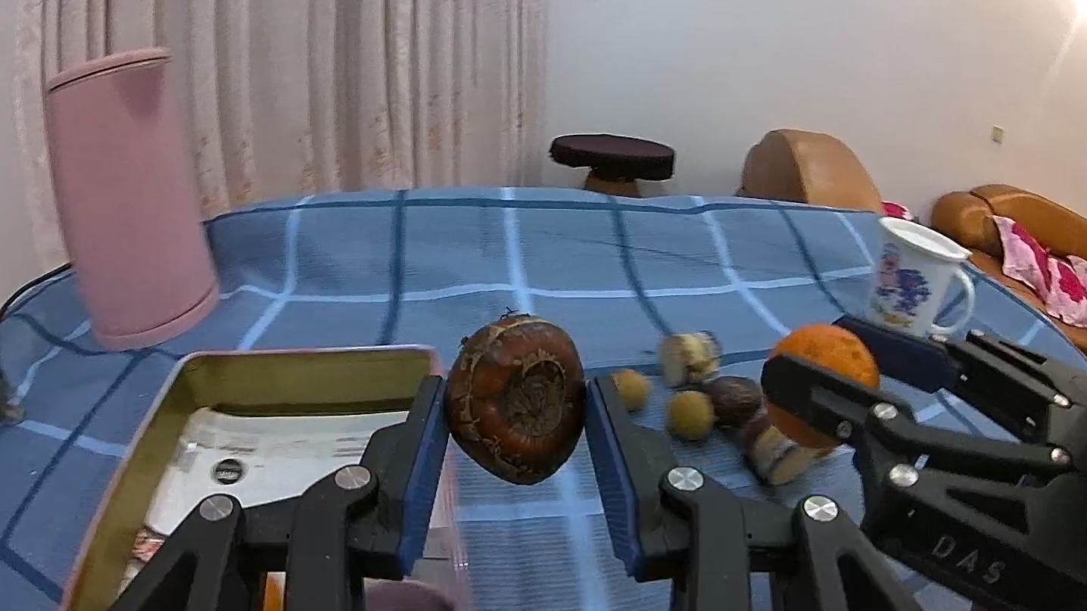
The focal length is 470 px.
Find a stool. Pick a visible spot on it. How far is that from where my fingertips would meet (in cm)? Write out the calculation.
Where the fingertips would meet: at (512, 391), depth ≈ 13.1 cm
Stool: at (615, 163), depth ≈ 205.9 cm
Ahead = object depth - fingertip depth = 205.9 - 13.1 = 192.8 cm
Right of the fingertips ≈ 46.9 cm
Down from the fingertips ≈ -52.3 cm
Straight-line distance = √(ahead² + right² + down²) = √(192.8² + 46.9² + (-52.3)²) = 205.2 cm
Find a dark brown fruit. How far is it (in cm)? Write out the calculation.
Position in the image: (515, 388)
Edge pixels: (485, 468), (551, 324)
Apparent size = √((551 - 485)² + (468 - 324)²) = 158 px
True size ≈ 3.9 cm
Distance = focal length × true size / apparent size = 470 × 3.9 / 158 = 11.6 cm
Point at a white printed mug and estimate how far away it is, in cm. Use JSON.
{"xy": [910, 255], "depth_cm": 29.3}
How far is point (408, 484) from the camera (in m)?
0.077
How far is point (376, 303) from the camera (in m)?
0.370
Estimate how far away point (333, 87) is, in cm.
122.2
